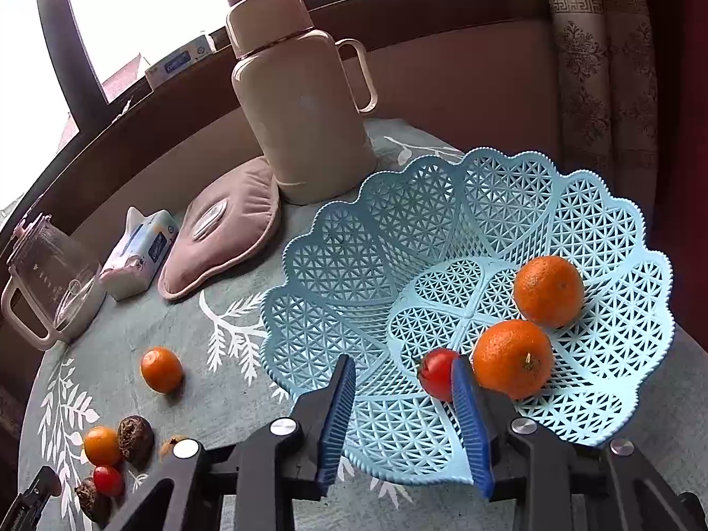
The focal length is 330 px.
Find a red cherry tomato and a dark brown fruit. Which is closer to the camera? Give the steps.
Red cherry tomato: at (435, 367), depth ≈ 15.4 cm
Dark brown fruit: at (136, 435), depth ≈ 17.5 cm
Comparison: 15.4 < 17.5
Closer to the camera: red cherry tomato
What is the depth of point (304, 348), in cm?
17.1
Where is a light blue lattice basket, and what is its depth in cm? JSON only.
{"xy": [393, 275], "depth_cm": 23.4}
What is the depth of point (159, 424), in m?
0.199
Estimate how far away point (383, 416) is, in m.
0.151
